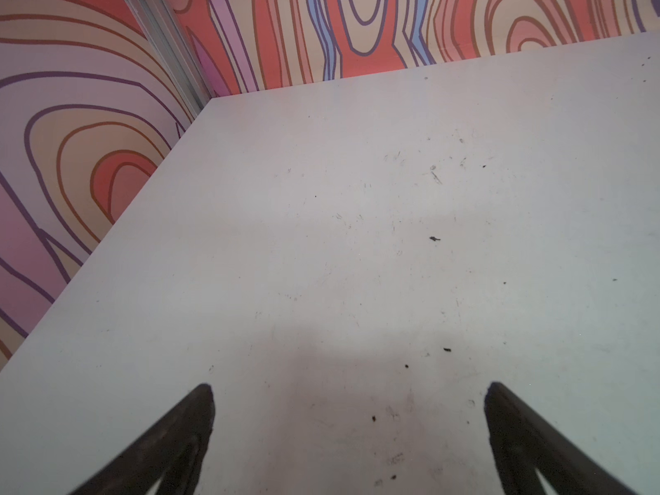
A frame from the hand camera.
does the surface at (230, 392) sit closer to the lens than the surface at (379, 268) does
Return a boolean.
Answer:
true
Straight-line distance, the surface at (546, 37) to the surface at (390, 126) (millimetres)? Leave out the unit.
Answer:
262
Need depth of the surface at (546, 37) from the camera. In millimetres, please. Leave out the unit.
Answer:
336
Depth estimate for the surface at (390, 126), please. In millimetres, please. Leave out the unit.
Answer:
286
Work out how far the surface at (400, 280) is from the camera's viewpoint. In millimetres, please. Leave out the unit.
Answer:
179
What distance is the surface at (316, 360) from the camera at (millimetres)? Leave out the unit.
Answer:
162
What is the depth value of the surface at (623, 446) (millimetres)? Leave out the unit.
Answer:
109
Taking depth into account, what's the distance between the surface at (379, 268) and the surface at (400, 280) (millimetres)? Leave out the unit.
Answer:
17
